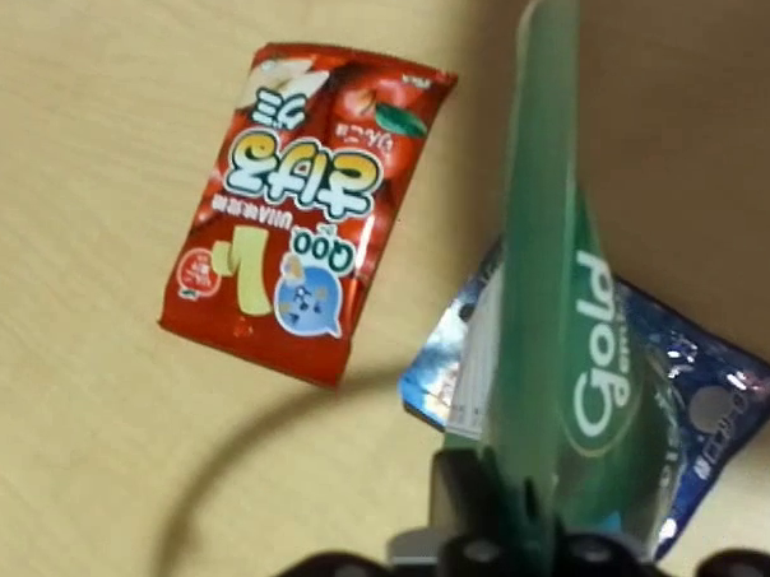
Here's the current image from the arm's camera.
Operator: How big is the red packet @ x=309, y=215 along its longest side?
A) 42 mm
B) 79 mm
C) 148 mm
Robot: C
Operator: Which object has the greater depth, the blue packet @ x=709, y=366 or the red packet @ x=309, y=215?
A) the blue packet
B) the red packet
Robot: B
